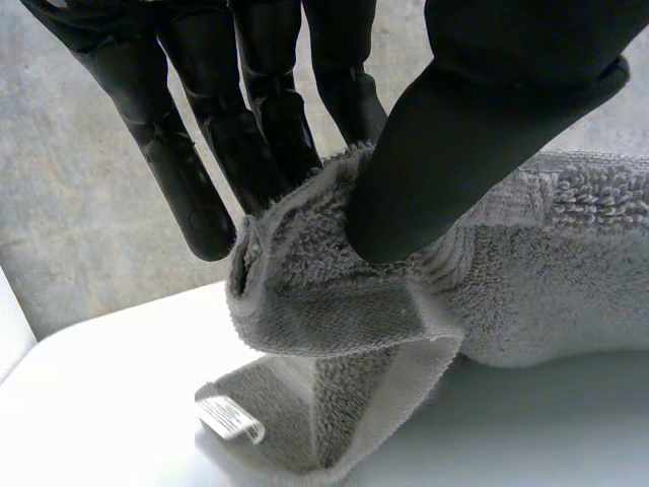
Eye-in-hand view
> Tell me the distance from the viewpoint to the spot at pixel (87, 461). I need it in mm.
Maybe 332 mm.
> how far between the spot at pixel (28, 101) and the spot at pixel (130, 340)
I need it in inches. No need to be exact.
Somewhere around 13 in.
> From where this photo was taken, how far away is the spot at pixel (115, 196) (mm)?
About 561 mm from the camera.
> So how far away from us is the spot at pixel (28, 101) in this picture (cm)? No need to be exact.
Close to 51 cm.
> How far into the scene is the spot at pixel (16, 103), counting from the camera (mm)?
504 mm.
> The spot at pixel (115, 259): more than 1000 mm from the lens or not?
no
